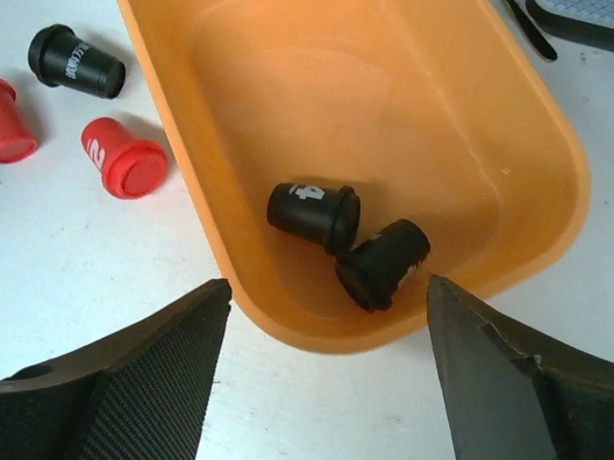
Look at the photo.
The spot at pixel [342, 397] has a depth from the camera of 23.0 cm.
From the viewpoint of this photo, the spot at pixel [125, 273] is 25.3 cm away.
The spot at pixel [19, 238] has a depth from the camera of 26.2 cm.
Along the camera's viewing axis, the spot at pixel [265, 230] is 25.3 cm out.
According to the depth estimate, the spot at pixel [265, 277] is 24.0 cm from the camera.
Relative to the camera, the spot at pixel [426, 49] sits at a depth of 27.1 cm.
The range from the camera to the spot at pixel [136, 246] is 25.7 cm.
